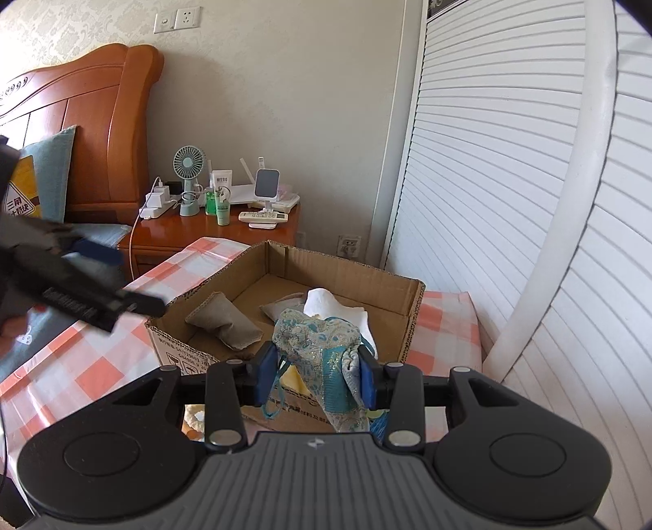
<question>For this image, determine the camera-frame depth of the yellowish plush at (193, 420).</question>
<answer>From the lens, the yellowish plush at (193, 420) is about 253 mm away.</answer>
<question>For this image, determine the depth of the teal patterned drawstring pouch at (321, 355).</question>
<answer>From the lens, the teal patterned drawstring pouch at (321, 355) is about 123 mm away.</answer>
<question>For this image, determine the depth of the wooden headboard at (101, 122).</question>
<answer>From the lens, the wooden headboard at (101, 122) is about 689 mm away.</answer>
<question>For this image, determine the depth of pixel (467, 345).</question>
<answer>From the lens, pixel (467, 345) is about 395 mm away.</answer>
